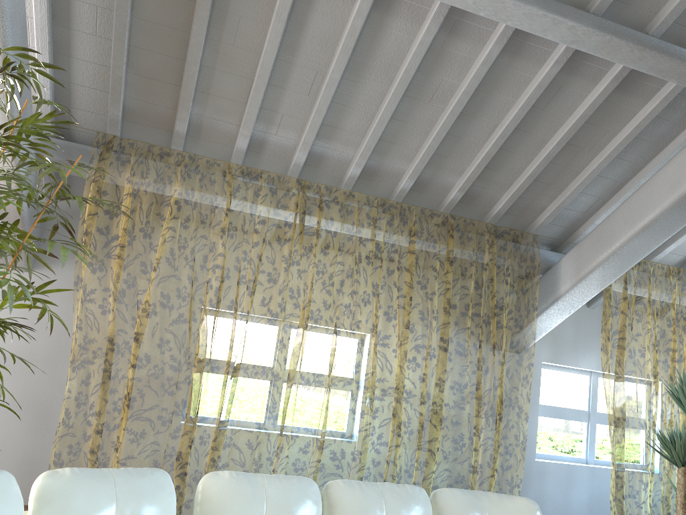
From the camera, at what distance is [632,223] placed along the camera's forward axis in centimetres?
429

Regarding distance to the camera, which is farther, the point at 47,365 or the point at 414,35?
the point at 47,365

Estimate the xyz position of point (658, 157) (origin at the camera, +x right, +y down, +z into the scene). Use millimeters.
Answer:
(2349, -740, 4419)

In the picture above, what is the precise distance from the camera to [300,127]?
13.6ft

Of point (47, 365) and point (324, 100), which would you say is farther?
point (47, 365)

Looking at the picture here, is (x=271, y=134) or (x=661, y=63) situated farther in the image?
(x=271, y=134)

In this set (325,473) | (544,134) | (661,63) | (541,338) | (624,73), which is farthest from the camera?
(325,473)

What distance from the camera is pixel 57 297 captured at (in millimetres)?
4535

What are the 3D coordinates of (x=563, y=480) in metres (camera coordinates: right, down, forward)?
(2.12, 2.13, 5.69)

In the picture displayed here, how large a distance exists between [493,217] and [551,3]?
1.92 meters

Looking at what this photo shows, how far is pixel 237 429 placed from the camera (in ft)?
28.7

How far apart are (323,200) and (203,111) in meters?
6.18

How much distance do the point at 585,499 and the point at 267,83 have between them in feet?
15.9

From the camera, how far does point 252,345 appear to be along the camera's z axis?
9845 millimetres

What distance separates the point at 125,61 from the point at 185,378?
6.38m

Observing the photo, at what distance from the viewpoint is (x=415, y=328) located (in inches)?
396

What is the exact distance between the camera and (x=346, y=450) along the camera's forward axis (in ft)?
30.3

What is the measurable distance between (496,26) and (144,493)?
310cm

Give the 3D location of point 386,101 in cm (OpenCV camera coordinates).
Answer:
(28, -103, 391)

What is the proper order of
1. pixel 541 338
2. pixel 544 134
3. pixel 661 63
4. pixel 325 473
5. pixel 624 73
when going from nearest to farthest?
pixel 661 63 → pixel 624 73 → pixel 544 134 → pixel 541 338 → pixel 325 473

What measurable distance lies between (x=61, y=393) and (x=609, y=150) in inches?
174

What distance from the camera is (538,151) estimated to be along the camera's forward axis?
438cm

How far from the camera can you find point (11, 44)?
297 centimetres
